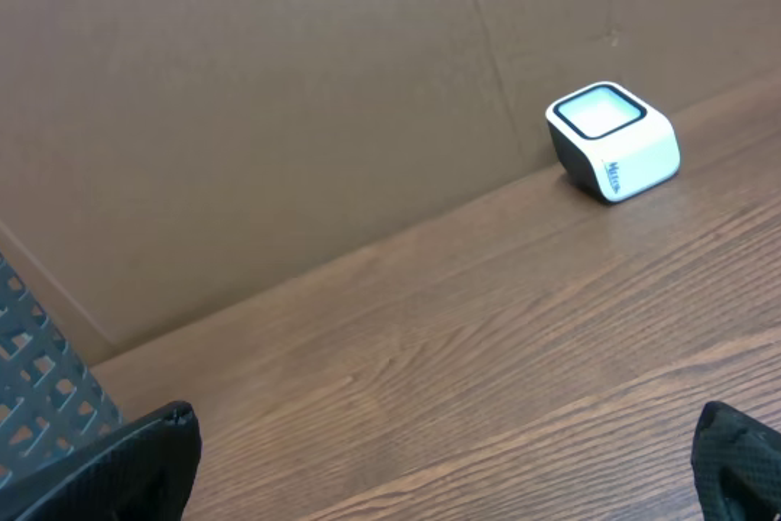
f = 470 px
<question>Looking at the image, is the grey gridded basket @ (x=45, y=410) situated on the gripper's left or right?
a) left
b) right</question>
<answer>a</answer>
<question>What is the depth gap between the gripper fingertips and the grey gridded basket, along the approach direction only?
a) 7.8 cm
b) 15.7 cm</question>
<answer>b</answer>
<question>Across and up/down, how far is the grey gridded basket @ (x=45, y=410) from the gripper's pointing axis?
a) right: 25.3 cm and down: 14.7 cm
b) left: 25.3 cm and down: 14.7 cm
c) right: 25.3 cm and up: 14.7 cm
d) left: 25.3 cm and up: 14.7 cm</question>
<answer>b</answer>
